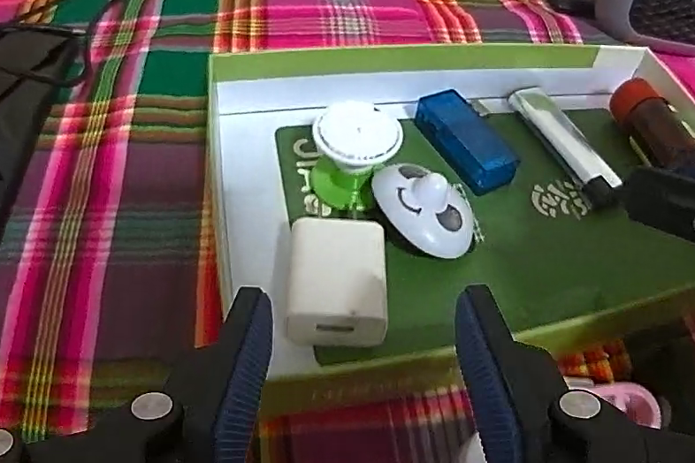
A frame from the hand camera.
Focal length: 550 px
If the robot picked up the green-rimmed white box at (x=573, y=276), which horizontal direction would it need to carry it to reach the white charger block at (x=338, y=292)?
Left.
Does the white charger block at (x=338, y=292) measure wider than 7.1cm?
No.
